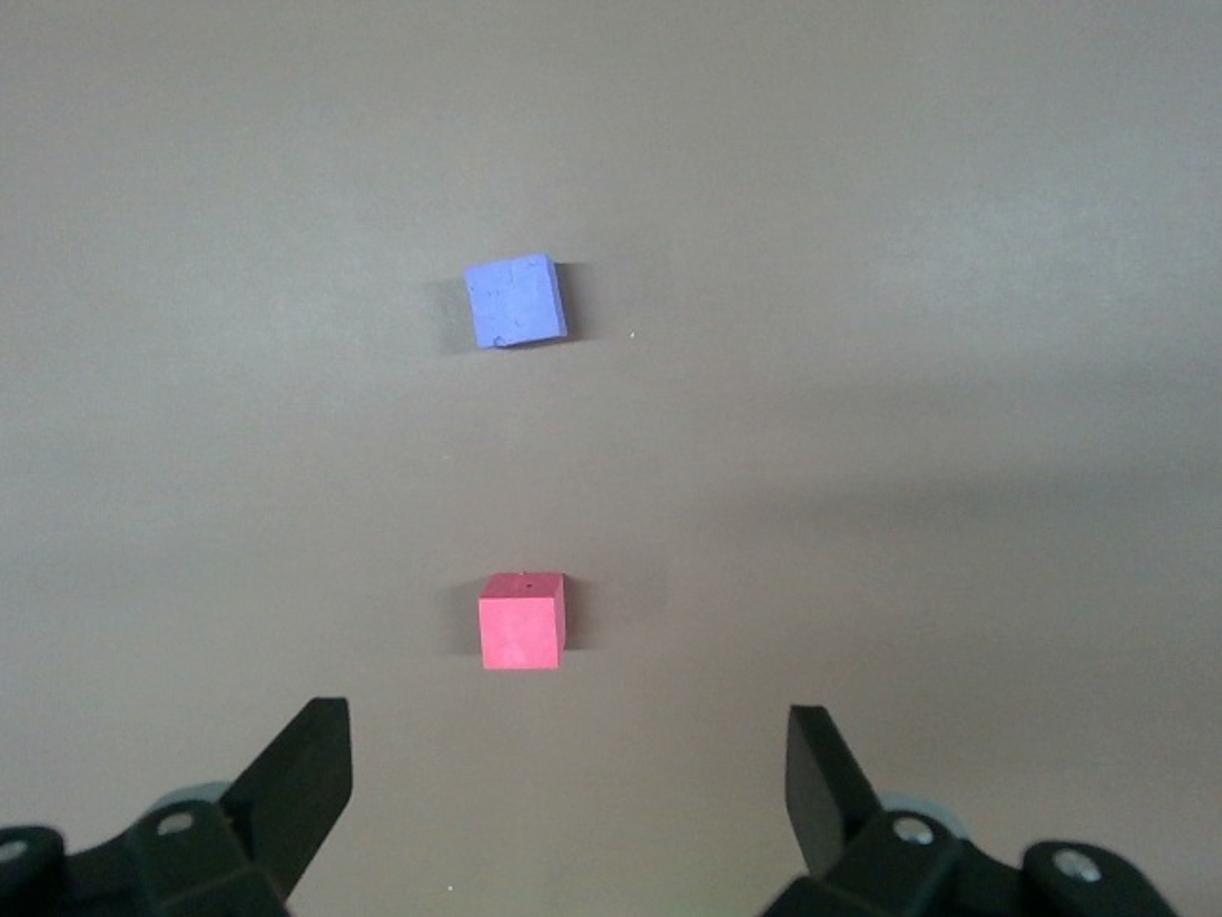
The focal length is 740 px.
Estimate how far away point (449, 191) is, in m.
0.576
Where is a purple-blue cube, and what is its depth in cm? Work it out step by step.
Location: (516, 295)
Endpoints: (473, 308), (557, 294)
Apparent size = √((557 - 473)² + (308 - 294)²) = 85 px
Actual size ≈ 6.2 cm
Distance from the camera = focal length · actual size / apparent size = 740 · 6.2 / 85 = 54.0 cm
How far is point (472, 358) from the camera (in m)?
0.598
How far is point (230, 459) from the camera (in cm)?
61.8
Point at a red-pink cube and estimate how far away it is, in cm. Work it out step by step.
Location: (520, 602)
Endpoints: (522, 574), (522, 667)
Apparent size = 667 - 574 = 93 px
Actual size ≈ 7.6 cm
Distance from the camera = focal length · actual size / apparent size = 740 · 7.6 / 93 = 60.5 cm
